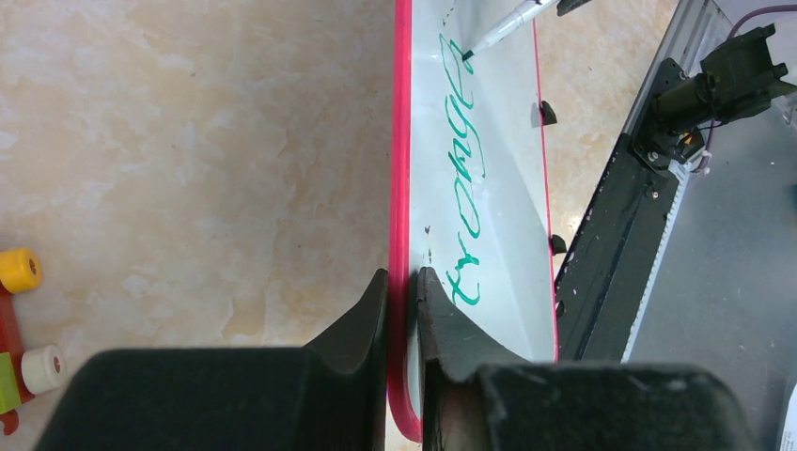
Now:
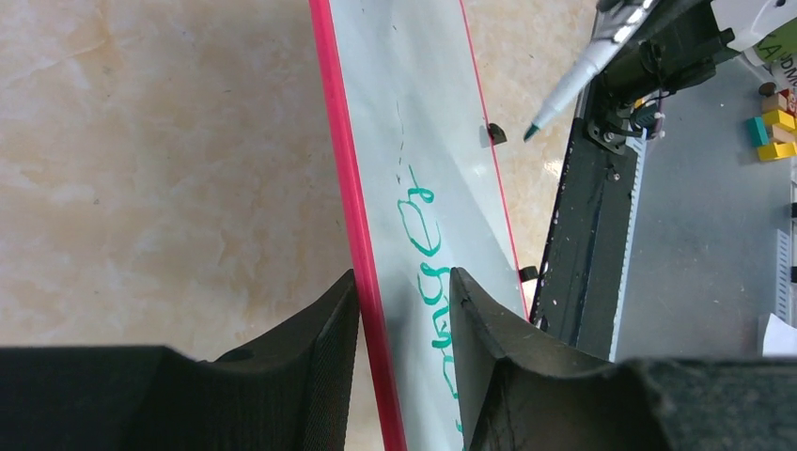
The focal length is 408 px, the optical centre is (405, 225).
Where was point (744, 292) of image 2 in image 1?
[774, 349]
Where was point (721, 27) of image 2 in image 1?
[774, 62]
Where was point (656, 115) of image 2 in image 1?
[703, 152]
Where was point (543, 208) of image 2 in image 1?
[578, 202]
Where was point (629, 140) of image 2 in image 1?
[672, 166]
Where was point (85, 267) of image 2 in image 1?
[169, 123]
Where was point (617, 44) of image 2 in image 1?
moved
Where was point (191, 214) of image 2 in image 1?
[265, 108]
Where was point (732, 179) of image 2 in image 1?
[774, 235]
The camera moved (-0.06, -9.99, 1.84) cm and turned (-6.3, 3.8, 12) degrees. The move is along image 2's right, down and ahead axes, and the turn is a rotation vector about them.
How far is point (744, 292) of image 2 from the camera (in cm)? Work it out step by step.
In image 1: (774, 349)
Lens distortion: small
Corrected for the turn = (774, 349) rotated by (6.3, -3.8, -12) degrees = (734, 226)
Parallax in y = 226 − 292 = -66 px
Pixels from centre = 226 − 225 = 1 px
Depth = (focal length × move down − pixels from centre × move ahead) / parallax = (408 × (-9.99) − 1 × 1.84) / (-66) = (-4075.92 − 1.84) / (-66) = -4077.76 / (-66) = 61.8 cm
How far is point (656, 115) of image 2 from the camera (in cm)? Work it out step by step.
In image 1: (703, 152)
Lens distortion: small
Corrected for the turn = (703, 152) rotated by (6.3, -3.8, -12) degrees = (647, 51)
Parallax in y = 51 − 115 = -64 px
Pixels from centre = 51 − 225 = -174 px
Depth = (focal length × move down − pixels from centre × move ahead) / parallax = (408 × (-9.99) − (-174) × 1.84) / (-64) = (-4075.92 − (-320.16)) / (-64) = -3755.76 / (-64) = 58.7 cm
